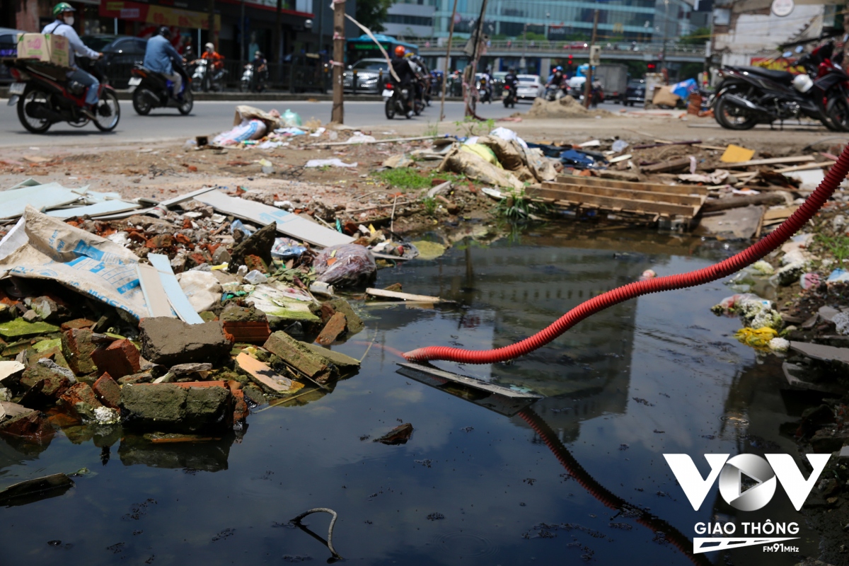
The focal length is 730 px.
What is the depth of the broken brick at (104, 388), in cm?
344.9
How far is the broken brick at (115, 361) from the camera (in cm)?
366.8
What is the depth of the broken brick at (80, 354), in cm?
375.0
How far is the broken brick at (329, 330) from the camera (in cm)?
466.4
